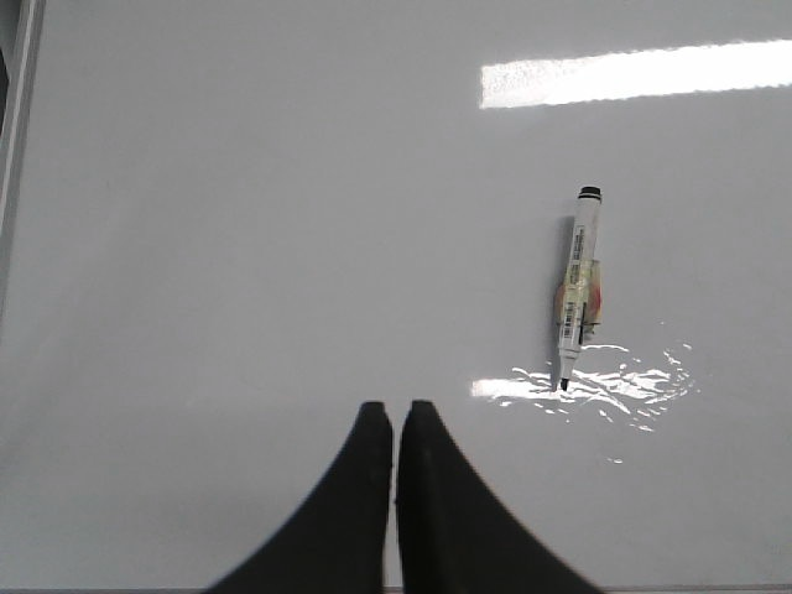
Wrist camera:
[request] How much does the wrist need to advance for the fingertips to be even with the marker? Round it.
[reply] ~11 inches
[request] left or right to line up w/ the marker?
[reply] Right
